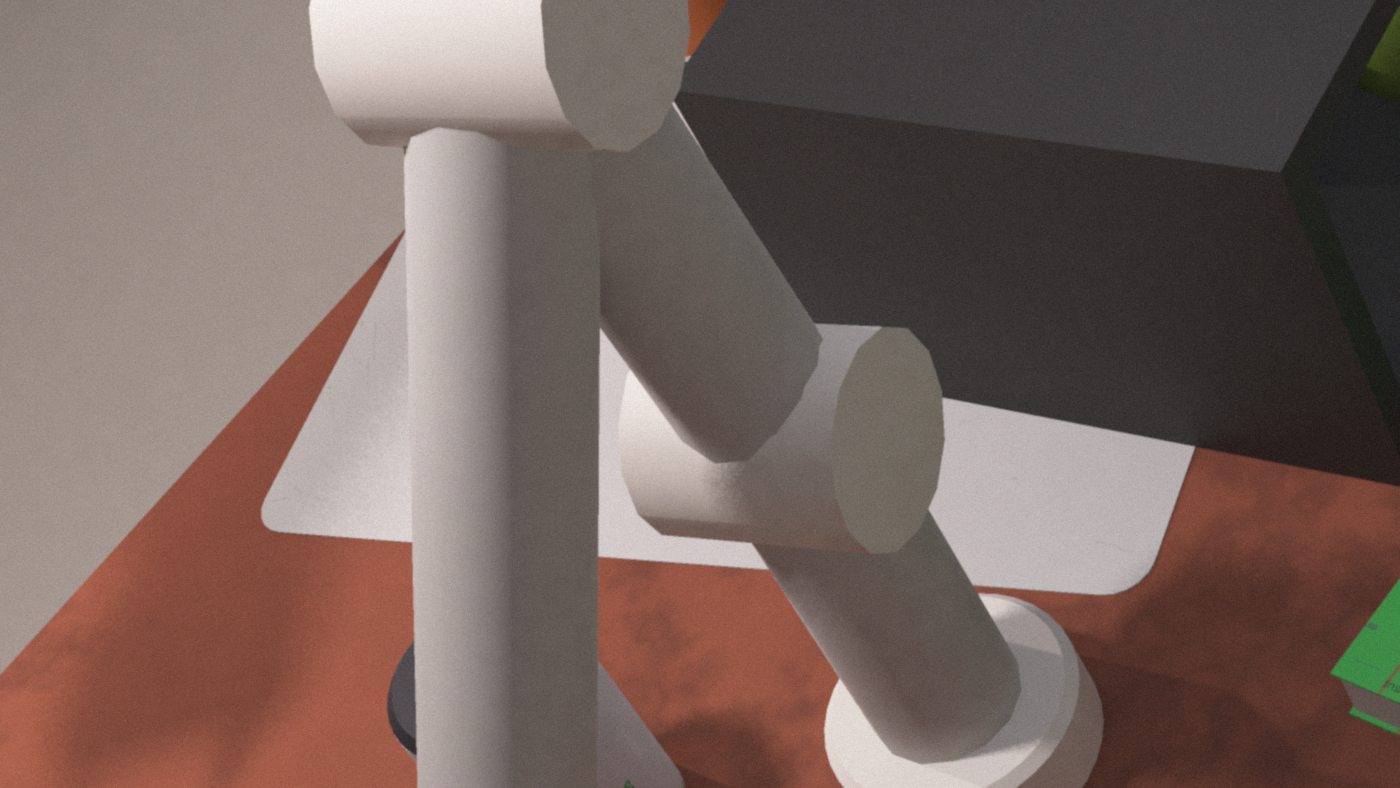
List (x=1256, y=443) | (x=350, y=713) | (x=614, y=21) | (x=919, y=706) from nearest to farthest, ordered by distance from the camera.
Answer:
(x=614, y=21) → (x=919, y=706) → (x=1256, y=443) → (x=350, y=713)

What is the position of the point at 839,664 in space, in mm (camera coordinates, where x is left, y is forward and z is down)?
(-48, 1156, 93)

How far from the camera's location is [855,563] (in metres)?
1.107

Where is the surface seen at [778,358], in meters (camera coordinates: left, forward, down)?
(-0.024, 1.043, -0.011)

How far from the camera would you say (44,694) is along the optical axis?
1.453m

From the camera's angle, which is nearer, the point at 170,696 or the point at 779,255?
the point at 779,255

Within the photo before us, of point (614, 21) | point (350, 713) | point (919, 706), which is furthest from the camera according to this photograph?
point (350, 713)

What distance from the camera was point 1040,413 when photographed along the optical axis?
1.317 m

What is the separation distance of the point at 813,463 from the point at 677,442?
0.050 meters

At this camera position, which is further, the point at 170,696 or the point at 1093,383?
the point at 170,696

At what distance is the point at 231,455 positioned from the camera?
150.3cm

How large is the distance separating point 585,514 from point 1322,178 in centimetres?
43.0

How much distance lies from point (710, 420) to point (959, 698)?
0.171 metres

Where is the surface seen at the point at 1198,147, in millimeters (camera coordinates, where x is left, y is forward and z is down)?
(-167, 1129, -82)

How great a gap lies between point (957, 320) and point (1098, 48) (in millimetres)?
150

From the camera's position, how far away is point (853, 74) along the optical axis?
4.019 ft

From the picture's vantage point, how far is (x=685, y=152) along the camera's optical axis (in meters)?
0.992

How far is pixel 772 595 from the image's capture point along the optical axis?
131.8 cm

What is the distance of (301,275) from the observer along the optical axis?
2815mm

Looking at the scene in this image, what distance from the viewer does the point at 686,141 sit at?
0.995 meters

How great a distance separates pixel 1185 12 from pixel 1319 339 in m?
0.123

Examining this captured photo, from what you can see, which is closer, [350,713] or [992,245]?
[992,245]

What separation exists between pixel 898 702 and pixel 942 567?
0.179 feet
